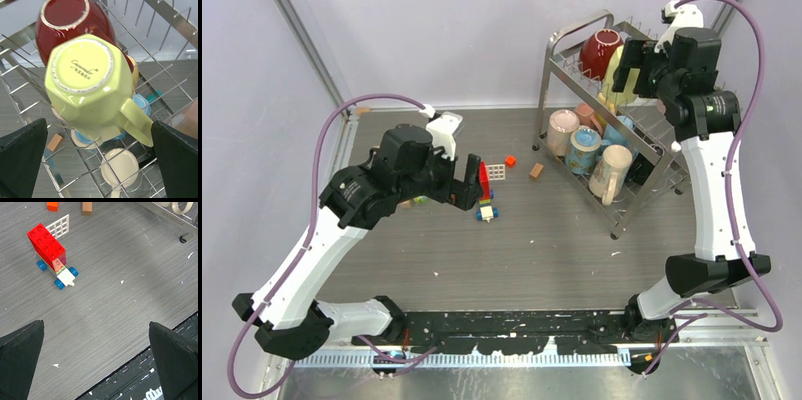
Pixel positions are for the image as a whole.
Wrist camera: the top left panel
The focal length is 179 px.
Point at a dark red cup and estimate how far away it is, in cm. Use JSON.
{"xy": [69, 20], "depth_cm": 19.1}
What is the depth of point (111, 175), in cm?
34.5
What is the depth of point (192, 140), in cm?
9.7
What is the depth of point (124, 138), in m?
0.547
